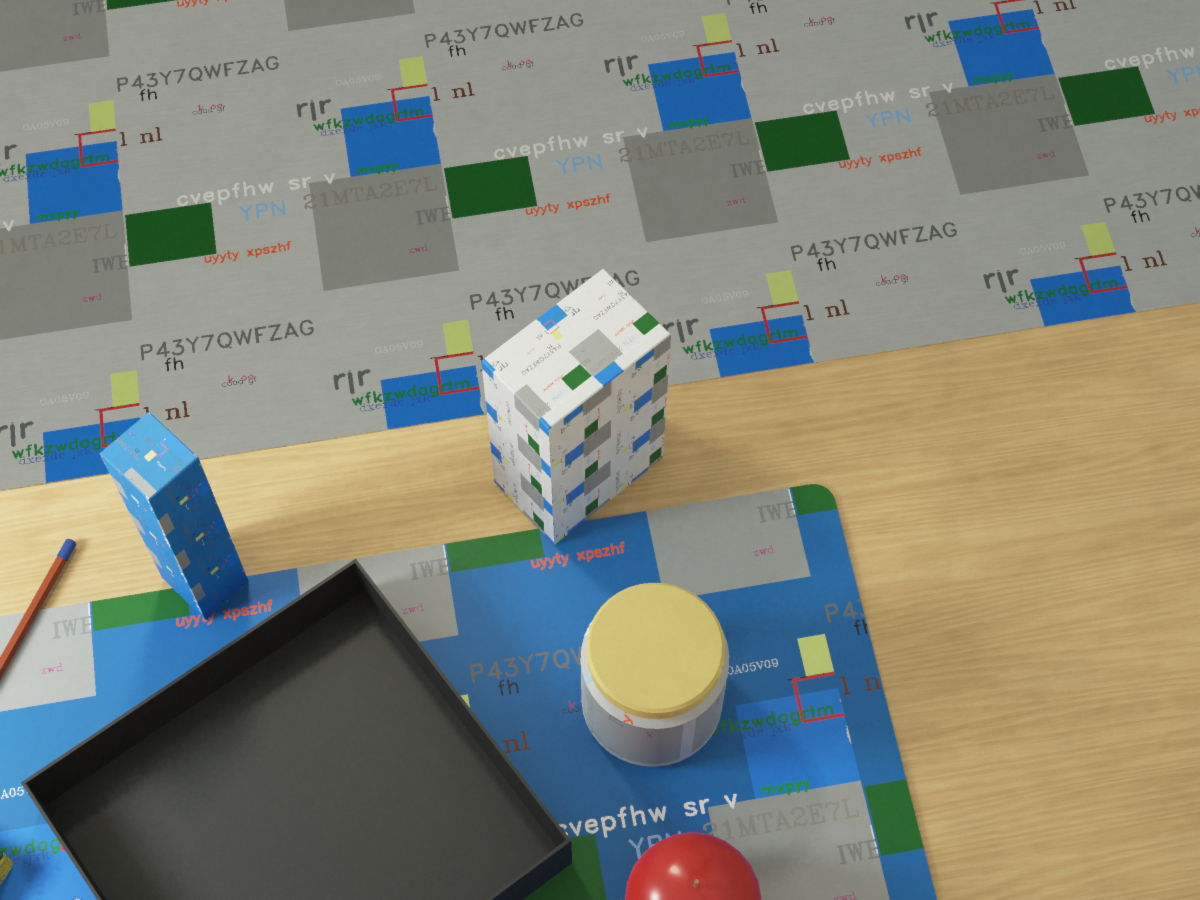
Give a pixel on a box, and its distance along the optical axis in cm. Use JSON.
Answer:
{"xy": [577, 405], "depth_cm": 117.1}

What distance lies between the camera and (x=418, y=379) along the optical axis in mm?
2266

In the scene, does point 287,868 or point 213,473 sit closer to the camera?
point 287,868

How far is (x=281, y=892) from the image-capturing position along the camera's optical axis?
1.211 metres

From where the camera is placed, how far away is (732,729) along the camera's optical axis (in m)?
1.260

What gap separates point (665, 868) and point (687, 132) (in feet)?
4.627

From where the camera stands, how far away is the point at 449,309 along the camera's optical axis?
230.6cm

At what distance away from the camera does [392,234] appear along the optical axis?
7.714 ft

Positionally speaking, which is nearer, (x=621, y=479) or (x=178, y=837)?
(x=178, y=837)

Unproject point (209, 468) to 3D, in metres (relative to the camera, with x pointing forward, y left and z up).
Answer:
(1.342, 0.260, -0.012)

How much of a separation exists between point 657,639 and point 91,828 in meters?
0.367

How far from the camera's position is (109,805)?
4.050 ft

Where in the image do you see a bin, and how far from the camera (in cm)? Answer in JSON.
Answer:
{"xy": [303, 774], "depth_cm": 124.3}

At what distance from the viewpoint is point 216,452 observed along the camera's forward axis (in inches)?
87.61

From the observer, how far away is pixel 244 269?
2.330m

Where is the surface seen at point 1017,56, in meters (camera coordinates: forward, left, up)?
(2.466, -0.512, 0.482)

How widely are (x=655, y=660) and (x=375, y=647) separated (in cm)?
20.5

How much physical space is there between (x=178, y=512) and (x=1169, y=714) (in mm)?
625
